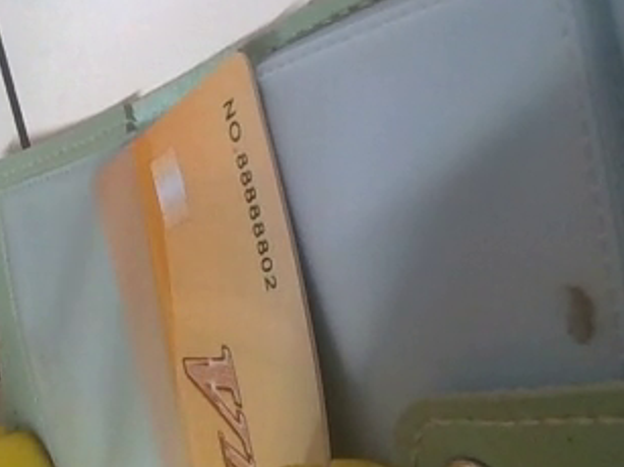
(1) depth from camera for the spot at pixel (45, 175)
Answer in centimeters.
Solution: 15.1 centimeters
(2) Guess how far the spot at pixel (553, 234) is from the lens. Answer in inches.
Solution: 2.9 inches
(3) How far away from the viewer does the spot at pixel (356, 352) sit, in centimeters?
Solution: 9.4 centimeters
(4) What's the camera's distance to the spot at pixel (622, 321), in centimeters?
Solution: 7.0 centimeters
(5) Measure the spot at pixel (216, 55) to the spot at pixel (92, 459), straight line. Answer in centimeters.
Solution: 8.2 centimeters
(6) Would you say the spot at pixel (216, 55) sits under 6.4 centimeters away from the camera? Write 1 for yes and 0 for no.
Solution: 0
